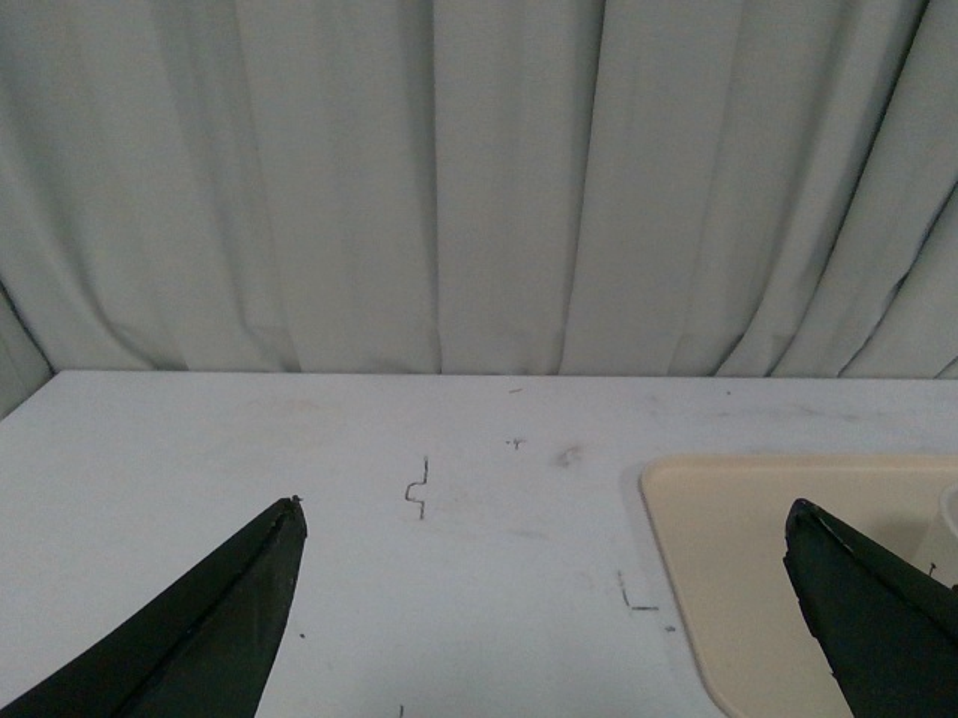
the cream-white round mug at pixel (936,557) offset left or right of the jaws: right 251 millimeters
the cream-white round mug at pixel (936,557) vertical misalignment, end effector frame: down 191 millimeters
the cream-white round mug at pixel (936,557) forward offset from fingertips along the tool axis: 159 millimeters
